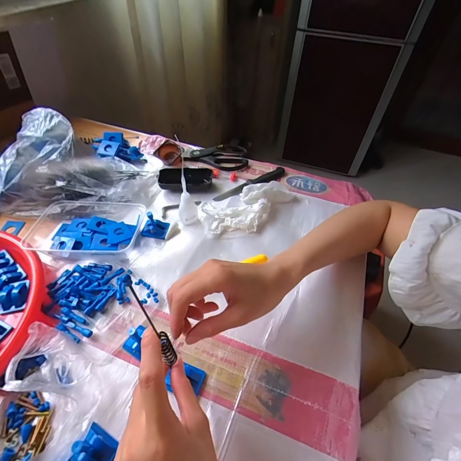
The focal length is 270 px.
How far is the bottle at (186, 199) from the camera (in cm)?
43.0
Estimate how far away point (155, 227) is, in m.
0.440
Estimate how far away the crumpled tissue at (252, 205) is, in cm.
49.0
